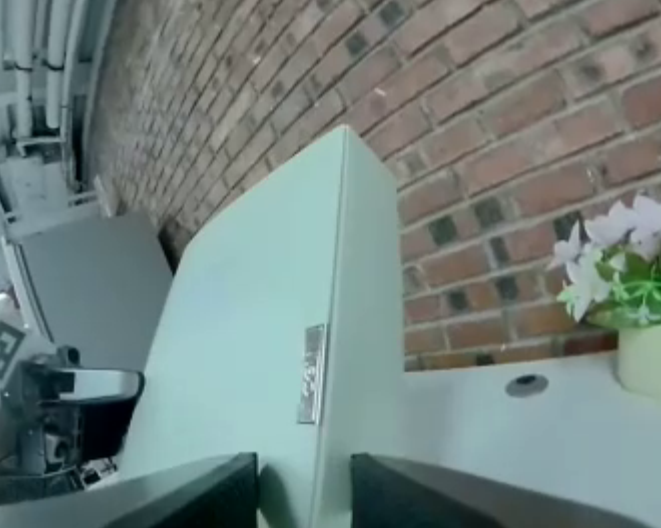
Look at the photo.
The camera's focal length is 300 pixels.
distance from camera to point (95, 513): 43 millimetres
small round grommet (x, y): (525, 387)
